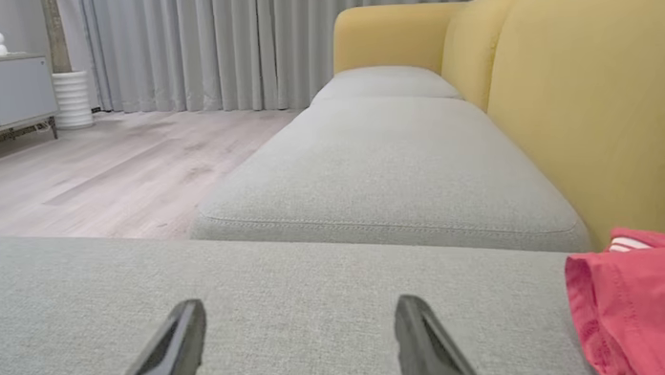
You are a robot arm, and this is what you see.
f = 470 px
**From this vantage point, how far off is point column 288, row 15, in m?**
3.66 m

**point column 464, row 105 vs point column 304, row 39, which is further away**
point column 304, row 39

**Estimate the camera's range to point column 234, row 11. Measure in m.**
3.69 m

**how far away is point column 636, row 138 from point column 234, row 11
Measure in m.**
3.47 m

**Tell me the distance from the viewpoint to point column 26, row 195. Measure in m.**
1.83 m

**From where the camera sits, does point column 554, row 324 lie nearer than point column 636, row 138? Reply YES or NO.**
YES

